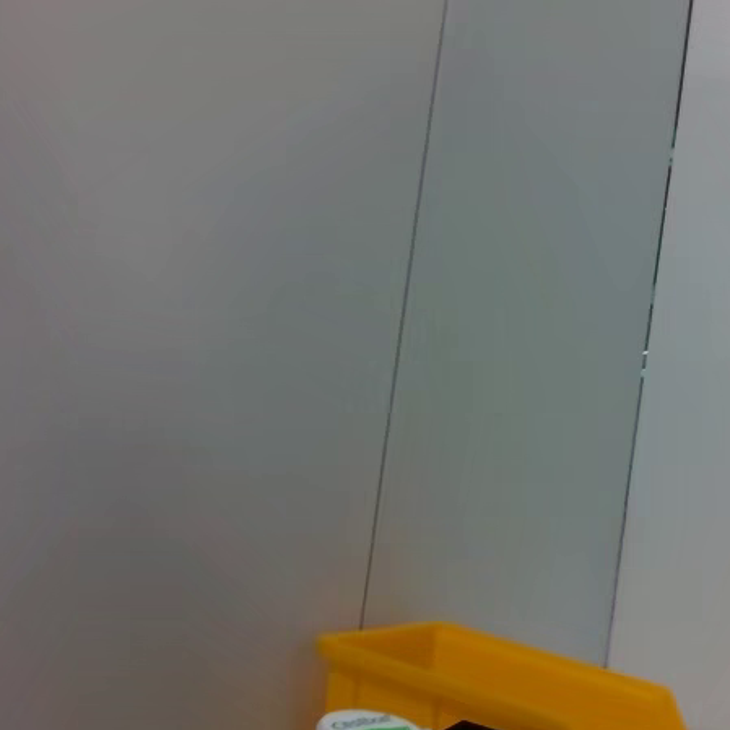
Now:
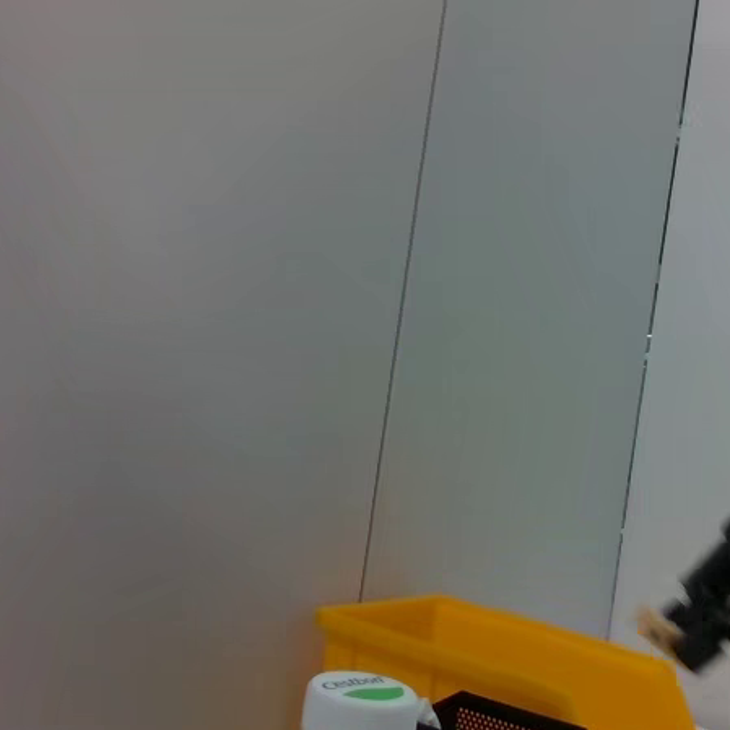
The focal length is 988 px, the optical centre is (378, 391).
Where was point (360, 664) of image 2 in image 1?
[363, 695]
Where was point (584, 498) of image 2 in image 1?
[582, 520]
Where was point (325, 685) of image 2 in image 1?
[335, 725]
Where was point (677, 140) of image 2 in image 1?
[670, 165]
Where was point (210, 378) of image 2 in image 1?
[212, 408]
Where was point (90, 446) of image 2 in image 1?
[93, 478]
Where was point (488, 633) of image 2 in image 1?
[488, 658]
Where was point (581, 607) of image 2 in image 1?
[579, 629]
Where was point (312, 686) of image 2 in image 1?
[322, 727]
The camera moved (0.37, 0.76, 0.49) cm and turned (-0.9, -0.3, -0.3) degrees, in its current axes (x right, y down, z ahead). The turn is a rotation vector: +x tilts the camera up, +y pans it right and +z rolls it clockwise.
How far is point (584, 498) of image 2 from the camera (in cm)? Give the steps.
In image 1: (582, 520)
Lens distortion: small
Without the rotation = (582, 520) rotated by (0.9, 0.3, 0.3) degrees = (586, 505)
Disparity in y = 505 − 498 = 7 px, too small to triangulate
Depth by eye ≈ 95.5 cm
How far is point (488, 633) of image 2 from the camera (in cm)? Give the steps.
In image 1: (488, 658)
Lens distortion: small
Without the rotation = (488, 658) rotated by (0.9, 0.3, 0.3) degrees = (491, 642)
Disparity in y = 642 − 633 = 9 px, too small to triangulate
Depth by eye ≈ 71.3 cm
